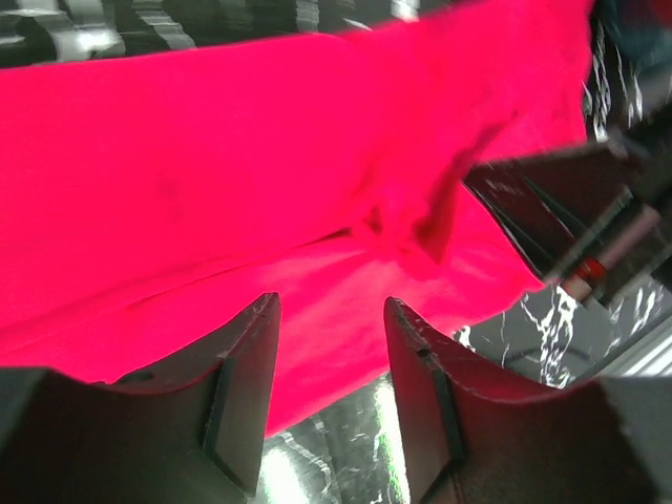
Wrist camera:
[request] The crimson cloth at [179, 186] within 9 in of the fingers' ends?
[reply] yes
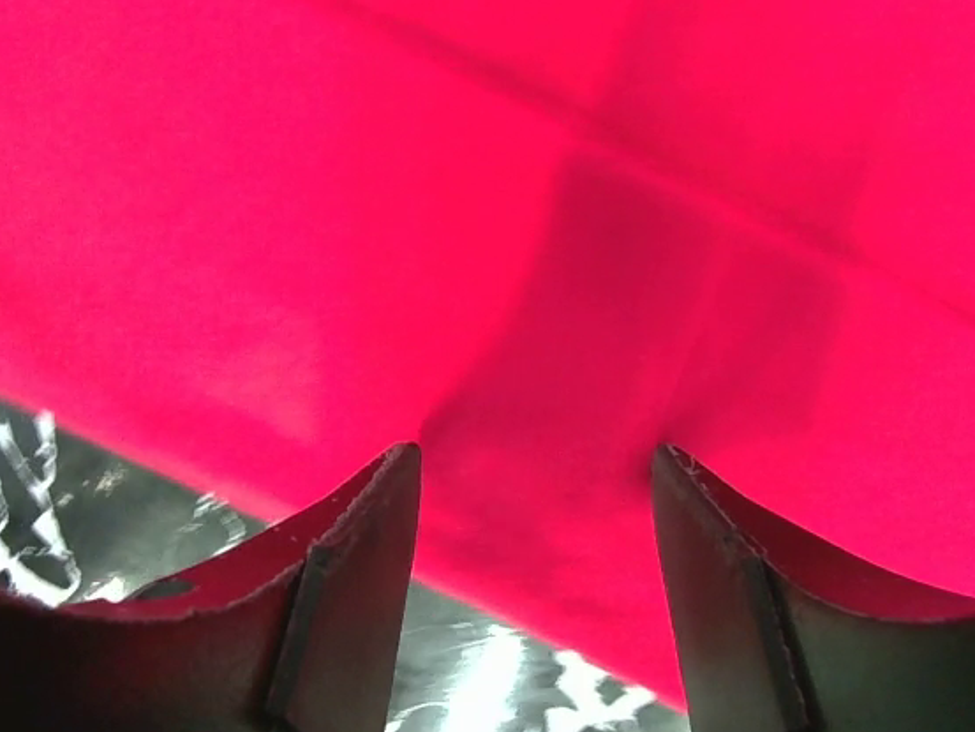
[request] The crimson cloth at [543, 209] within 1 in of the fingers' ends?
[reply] no
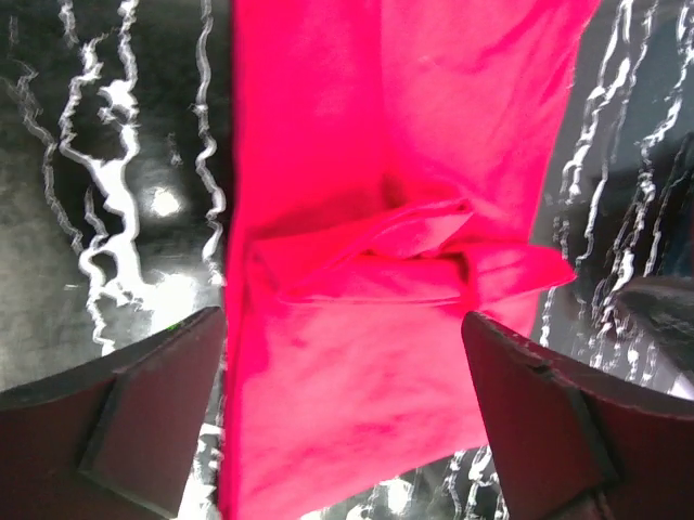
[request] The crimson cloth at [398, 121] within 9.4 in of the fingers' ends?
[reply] yes
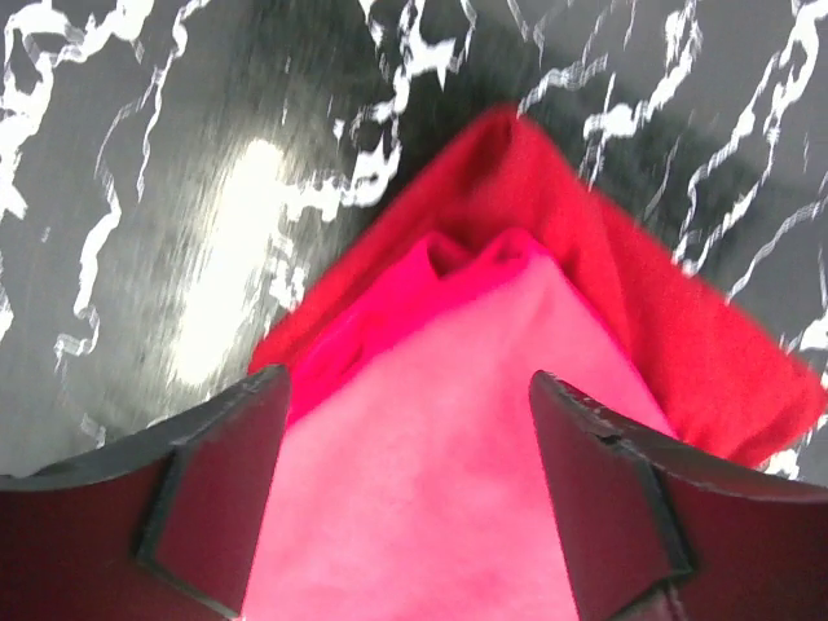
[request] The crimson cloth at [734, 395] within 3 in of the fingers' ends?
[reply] no
